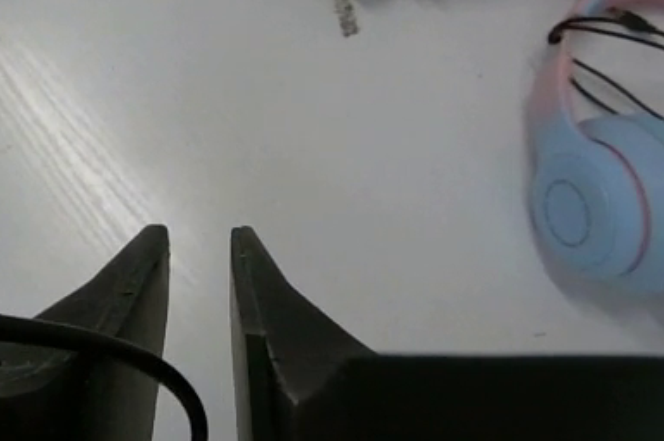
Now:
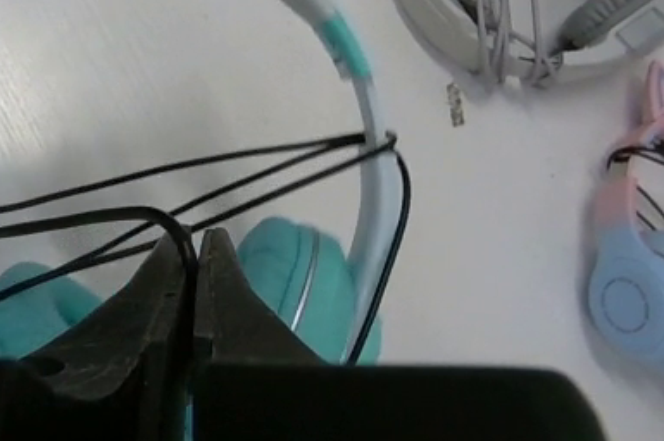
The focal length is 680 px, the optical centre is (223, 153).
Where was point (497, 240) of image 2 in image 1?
[412, 160]
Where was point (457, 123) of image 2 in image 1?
[349, 32]
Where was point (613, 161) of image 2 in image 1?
[551, 43]
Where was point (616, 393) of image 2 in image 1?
[593, 326]
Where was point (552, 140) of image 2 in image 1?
[476, 33]
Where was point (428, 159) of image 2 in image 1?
[315, 79]
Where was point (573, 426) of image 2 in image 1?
on the gripper
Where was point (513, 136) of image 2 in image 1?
[423, 37]
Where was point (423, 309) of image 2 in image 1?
[322, 252]
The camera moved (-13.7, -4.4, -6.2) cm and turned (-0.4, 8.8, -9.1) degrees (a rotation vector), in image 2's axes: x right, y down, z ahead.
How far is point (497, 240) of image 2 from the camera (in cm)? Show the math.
In image 1: (412, 160)
Lens distortion: small
Without the rotation = (412, 160) rotated by (0.4, -8.8, 9.1) degrees = (301, 176)
Disparity in x = 301 − 497 = -196 px
Pixels from centre = 301 − 223 = 78 px
Depth = (focal length × move right − pixels from centre × move ahead) / disparity = (680 × (-13.7) − 78 × (-6.2)) / (-196) = (-9316 − (-483.6)) / (-196) = -8832.4 / (-196) = 45.1 cm
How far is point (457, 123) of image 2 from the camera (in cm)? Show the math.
In image 1: (349, 32)
Lens distortion: small
Without the rotation = (349, 32) rotated by (0.4, -8.8, 9.1) degrees = (261, 42)
Disparity in x = 261 − 457 = -196 px
Pixels from centre = 261 − 223 = 38 px
Depth = (focal length × move right − pixels from centre × move ahead) / disparity = (680 × (-13.7) − 38 × (-6.2)) / (-196) = (-9316 − (-235.6)) / (-196) = -9080.4 / (-196) = 46.3 cm
